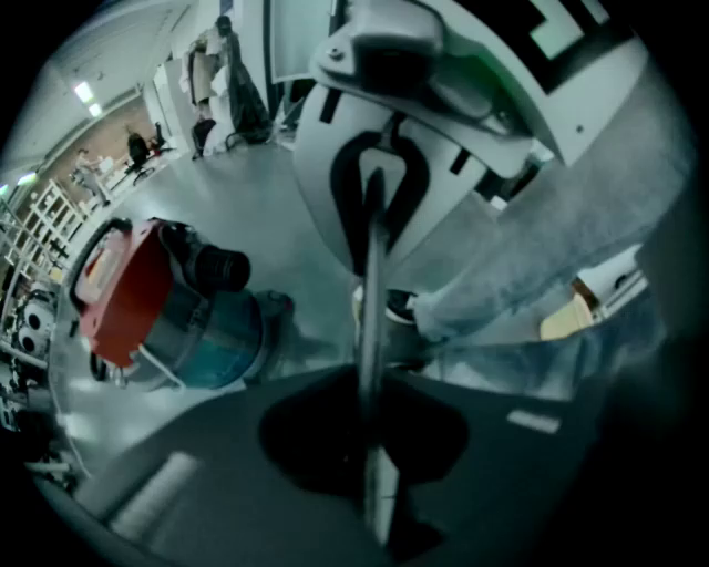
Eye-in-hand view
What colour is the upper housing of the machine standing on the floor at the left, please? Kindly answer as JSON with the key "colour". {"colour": "red"}
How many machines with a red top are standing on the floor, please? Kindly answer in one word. One
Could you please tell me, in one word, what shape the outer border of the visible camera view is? Round
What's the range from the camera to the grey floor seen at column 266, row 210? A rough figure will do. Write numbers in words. Seventy-two centimetres.
